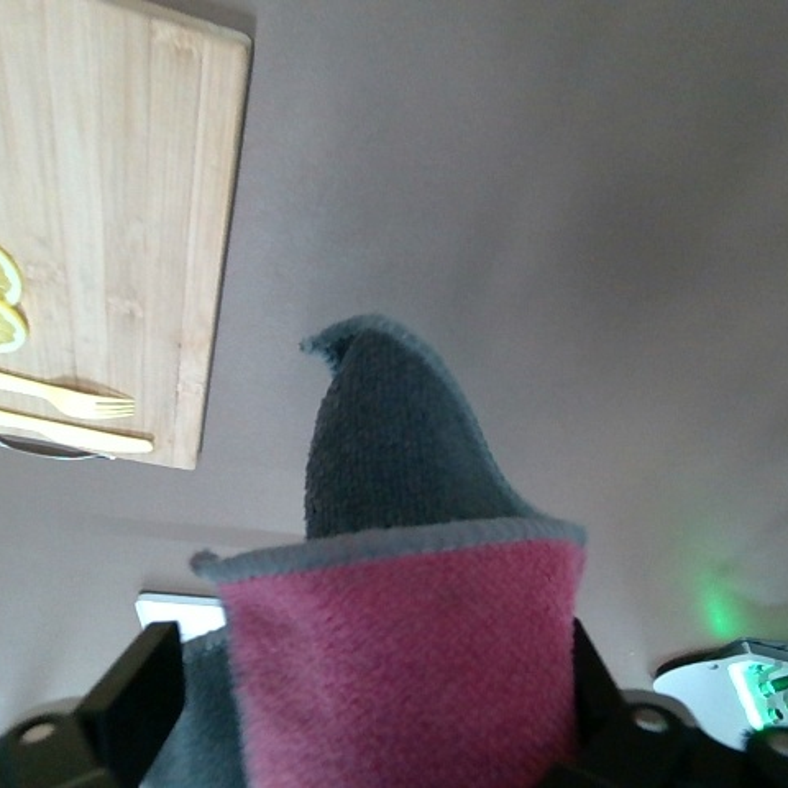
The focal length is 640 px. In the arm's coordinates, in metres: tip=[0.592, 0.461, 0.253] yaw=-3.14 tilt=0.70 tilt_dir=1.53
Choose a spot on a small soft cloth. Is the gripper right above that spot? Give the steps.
Small soft cloth: at (399, 644)
Spot straight below the gripper: (399, 171)
Gap right in the image ≈ 0.009 m
Gap up in the image ≈ 0.054 m, after correcting for the viewing angle (in raw pixels, the point is below the landing spot)
Image right, in the arm's axes = (cos(yaw), sin(yaw)) = (cos(-3.14), sin(-3.14)) = (-1.000, -0.002)
Image up, in the arm's axes = (-sin(yaw), cos(yaw)) = (0.002, -1.000)
Move = gap right × image right + gap up × image up = 0.009 × (-1.000, -0.002) + 0.054 × (0.002, -1.000) = (-0.009, -0.054) m
Goal = tip + move = (0.592, 0.461) + (-0.009, -0.054) = (0.583, 0.407) m
Distance to move = √((-0.009)² + (-0.054)²) = 0.055 m
Lined up (within 0.02 m)? 0.055 ≥ 0.02, so no
